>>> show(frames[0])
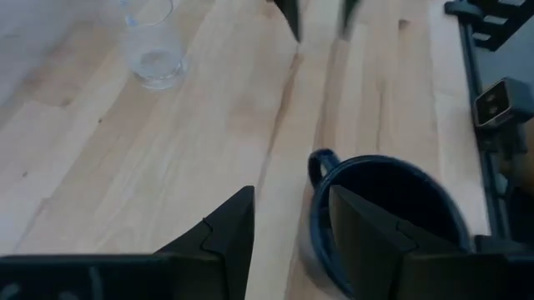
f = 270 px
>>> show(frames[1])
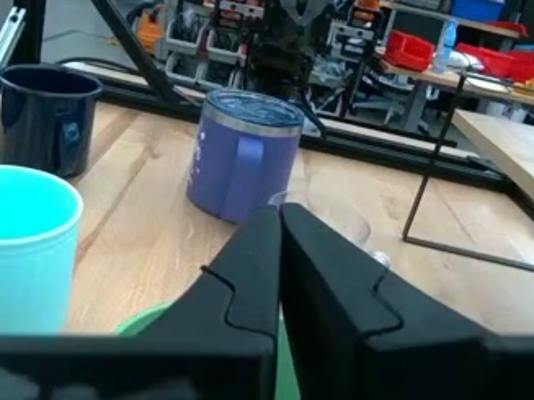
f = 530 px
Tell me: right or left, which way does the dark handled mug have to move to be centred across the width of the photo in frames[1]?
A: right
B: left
A
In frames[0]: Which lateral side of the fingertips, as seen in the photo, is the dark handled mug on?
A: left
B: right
B
